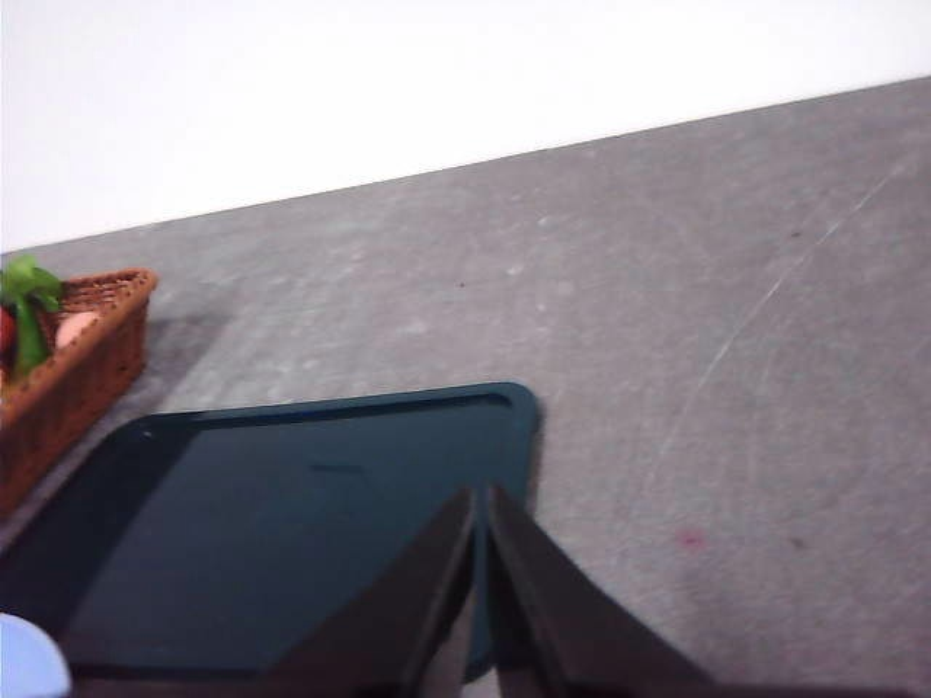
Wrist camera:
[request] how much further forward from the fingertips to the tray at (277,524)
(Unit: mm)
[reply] About 154 millimeters.
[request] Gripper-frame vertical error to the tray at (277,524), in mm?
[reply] 118 millimeters down.
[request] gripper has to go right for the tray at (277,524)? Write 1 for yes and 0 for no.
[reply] 0
